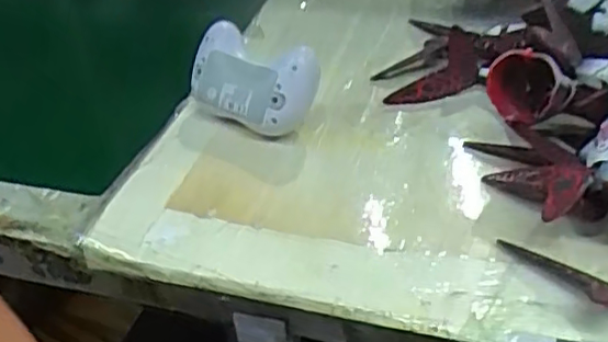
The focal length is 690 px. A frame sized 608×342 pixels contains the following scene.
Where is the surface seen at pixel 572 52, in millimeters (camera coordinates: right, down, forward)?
(188, -84, 482)

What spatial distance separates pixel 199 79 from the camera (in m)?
0.564

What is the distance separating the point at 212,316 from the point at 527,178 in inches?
9.18

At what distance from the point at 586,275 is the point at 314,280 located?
0.531ft

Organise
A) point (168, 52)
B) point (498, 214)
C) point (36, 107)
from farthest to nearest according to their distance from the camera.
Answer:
1. point (36, 107)
2. point (168, 52)
3. point (498, 214)

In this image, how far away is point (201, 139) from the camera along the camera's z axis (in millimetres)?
558

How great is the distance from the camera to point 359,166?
521 millimetres

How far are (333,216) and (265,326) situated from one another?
0.088 metres

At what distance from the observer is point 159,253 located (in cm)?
45.4

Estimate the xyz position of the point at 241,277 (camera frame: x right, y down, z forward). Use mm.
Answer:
(-39, 67, 430)

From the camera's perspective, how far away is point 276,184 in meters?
0.517

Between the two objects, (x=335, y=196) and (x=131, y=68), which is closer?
(x=335, y=196)

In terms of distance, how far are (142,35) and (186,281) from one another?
0.784m

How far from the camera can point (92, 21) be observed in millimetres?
1262

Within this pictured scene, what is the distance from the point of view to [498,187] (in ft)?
1.573

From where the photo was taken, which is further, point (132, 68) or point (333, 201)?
point (132, 68)

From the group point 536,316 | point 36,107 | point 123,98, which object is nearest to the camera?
point 536,316

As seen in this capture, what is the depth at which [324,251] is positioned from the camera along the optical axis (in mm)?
445

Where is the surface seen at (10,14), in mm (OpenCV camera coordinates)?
(-688, -366, 1625)

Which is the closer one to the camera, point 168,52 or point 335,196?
point 335,196

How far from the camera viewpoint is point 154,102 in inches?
45.72

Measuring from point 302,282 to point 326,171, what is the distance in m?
0.119

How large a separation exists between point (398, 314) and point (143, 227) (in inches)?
7.37
